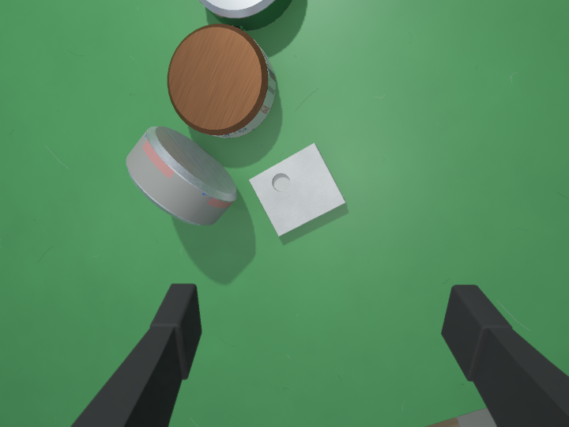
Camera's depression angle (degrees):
76°
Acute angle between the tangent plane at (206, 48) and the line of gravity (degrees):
90°
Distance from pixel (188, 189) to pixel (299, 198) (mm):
96 millimeters
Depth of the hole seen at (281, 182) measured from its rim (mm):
4 millimeters
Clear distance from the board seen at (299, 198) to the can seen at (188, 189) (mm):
12 millimeters
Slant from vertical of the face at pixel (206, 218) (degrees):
21°
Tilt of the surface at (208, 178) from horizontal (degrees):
90°
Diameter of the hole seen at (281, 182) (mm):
16 millimeters
